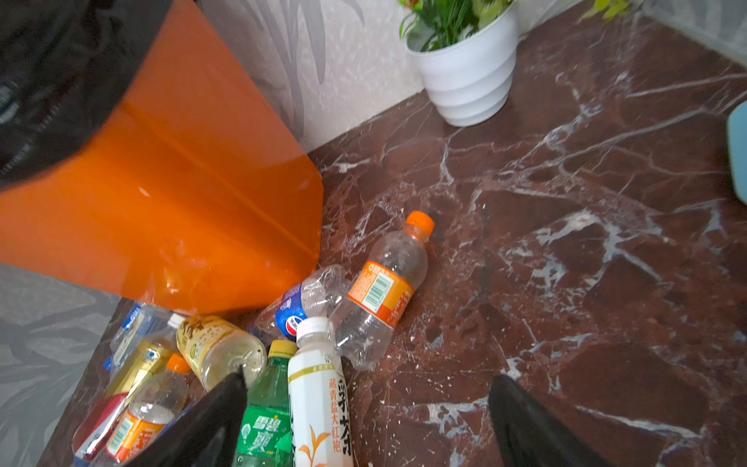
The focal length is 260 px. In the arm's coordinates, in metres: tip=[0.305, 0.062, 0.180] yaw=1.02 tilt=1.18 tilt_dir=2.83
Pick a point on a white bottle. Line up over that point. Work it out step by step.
White bottle: at (317, 390)
Going straight down, the gripper lands at: (464, 420)
Gap right in the image ≈ -0.110 m
Gap up in the image ≈ 0.022 m
Image right, in the arm's axes = (cos(yaw), sin(yaw)) = (cos(1.02), sin(1.02)) = (0.523, 0.852)
Image up, in the arm's axes = (-sin(yaw), cos(yaw)) = (-0.852, 0.523)
Move = gap right × image right + gap up × image up = -0.110 × (0.523, 0.852) + 0.022 × (-0.852, 0.523) = (-0.076, -0.082) m
Target = tip + move = (0.305, 0.062) + (-0.076, -0.082) = (0.229, -0.020) m
Length of the move = √((-0.076)² + (-0.082)²) = 0.112 m
Lined up before moving (within 0.02 m)? 0.112 ≥ 0.02, so no
